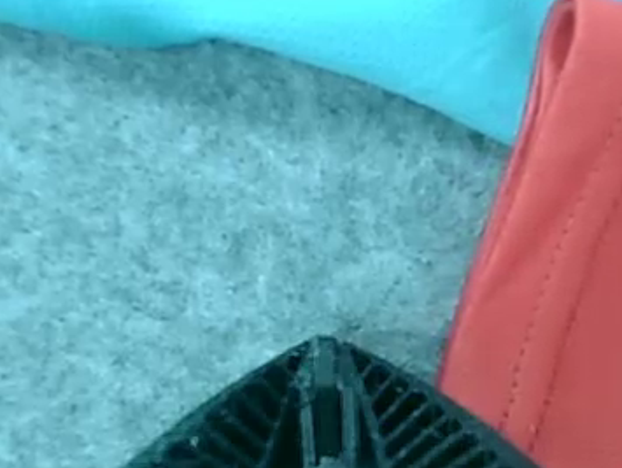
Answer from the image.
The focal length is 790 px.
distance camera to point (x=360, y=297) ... 12.9 centimetres
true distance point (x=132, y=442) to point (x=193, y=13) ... 6.8 centimetres
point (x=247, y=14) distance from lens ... 11.1 centimetres
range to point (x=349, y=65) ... 11.4 centimetres
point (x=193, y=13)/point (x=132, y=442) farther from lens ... point (x=132, y=442)
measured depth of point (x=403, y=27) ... 11.2 centimetres
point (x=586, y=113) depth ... 11.1 centimetres
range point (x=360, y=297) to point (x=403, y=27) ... 4.3 centimetres
